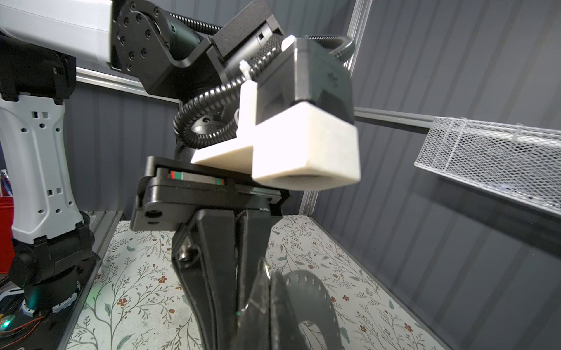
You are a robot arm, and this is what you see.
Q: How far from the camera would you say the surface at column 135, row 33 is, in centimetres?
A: Around 16.1 centimetres
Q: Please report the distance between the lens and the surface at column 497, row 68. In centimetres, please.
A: Around 42.8 centimetres
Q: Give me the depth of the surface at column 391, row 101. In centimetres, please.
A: Around 64.1 centimetres
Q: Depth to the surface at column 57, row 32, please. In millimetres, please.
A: Around 184 millimetres
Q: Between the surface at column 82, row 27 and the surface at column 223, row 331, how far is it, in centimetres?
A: Around 25.7 centimetres
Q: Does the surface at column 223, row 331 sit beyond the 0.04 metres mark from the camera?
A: Yes
